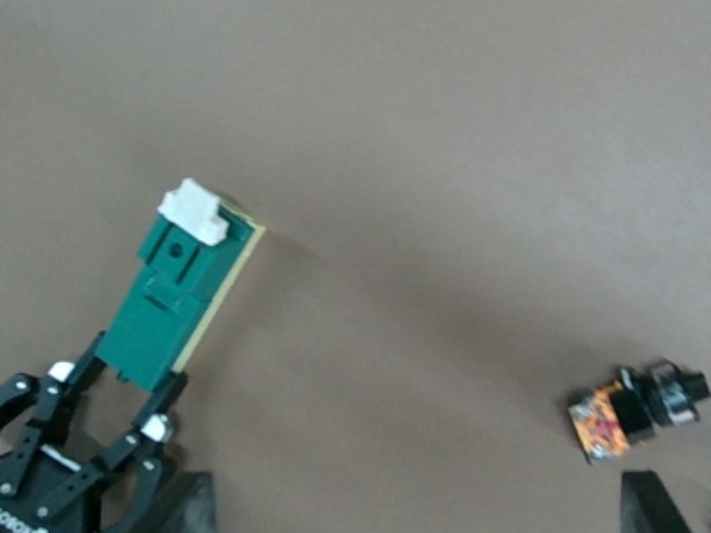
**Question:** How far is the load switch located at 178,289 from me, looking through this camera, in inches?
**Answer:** Looks like 16.1 inches.

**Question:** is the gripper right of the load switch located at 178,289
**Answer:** yes

